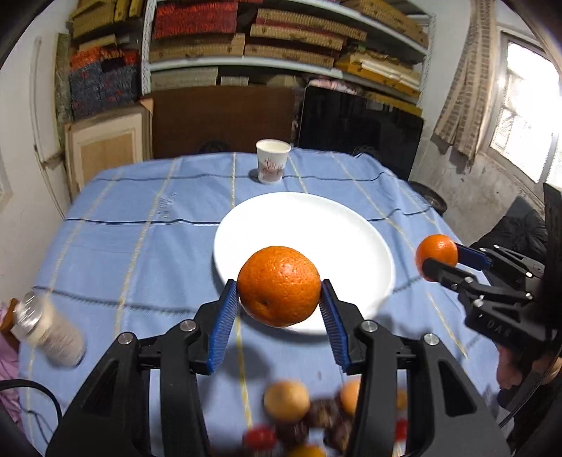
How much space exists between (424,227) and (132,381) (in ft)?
1.75

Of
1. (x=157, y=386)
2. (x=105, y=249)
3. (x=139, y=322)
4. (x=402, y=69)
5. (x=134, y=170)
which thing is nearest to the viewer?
(x=157, y=386)

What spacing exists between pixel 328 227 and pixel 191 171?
0.34 metres

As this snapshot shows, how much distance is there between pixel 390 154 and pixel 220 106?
46.78 inches

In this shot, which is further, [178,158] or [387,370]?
[178,158]

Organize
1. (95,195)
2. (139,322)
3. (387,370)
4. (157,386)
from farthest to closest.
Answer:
(95,195) → (139,322) → (157,386) → (387,370)

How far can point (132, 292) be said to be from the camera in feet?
0.76

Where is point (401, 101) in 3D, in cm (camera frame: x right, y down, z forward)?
(89.7, -94.7, 117.1)

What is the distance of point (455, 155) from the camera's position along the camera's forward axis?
1.09m

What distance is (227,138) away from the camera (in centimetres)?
113.9

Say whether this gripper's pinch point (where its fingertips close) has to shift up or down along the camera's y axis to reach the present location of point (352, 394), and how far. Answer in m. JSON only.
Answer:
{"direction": "down", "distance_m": 0.118}

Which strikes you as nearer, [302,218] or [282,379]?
[282,379]

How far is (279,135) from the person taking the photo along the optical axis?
3.970 ft

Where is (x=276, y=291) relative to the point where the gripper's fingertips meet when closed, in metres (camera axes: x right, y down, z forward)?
(-0.001, -0.007, -0.030)

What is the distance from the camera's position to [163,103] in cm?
91.8

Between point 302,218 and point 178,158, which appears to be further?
point 178,158

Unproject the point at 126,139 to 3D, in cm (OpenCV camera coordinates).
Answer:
(-84.0, -51.6, 90.4)

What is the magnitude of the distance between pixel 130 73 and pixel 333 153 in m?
1.25

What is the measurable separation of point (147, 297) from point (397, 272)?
37.5 centimetres

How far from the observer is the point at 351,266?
0.31m

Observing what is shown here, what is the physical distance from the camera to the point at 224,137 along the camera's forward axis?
1.13m

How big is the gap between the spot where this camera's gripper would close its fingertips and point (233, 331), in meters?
0.13

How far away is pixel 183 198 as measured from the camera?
0.39 metres

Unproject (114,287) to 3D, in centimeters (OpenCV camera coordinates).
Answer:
(-22.6, 7.7, 22.9)

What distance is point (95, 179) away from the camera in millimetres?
404

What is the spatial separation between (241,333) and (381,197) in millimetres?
440

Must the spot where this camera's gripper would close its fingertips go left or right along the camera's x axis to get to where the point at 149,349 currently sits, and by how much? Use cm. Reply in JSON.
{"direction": "left", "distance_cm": 4.9}
